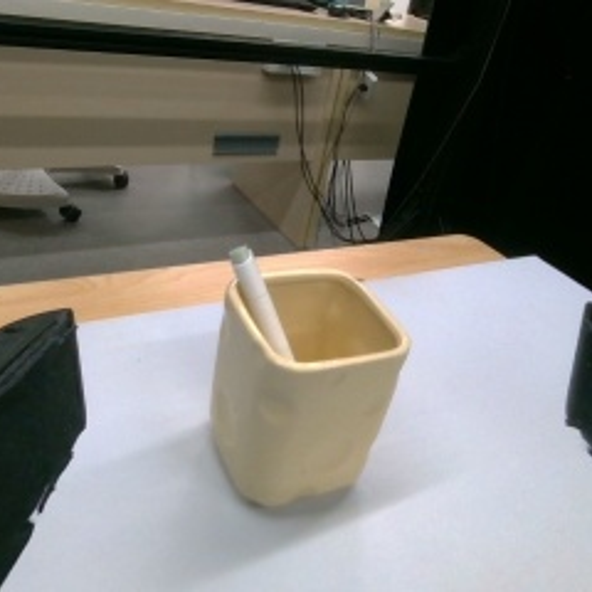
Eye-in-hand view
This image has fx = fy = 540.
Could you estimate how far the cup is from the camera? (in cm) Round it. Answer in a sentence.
That's 25 centimeters.
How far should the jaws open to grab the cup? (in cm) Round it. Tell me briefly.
Somewhere near 9 centimeters.
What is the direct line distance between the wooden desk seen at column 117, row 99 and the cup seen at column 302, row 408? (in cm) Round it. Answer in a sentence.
I'd say 131 centimeters.
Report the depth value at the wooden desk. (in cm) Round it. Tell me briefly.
Approximately 136 centimeters.
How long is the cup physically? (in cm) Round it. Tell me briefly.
About 13 centimeters, I think.
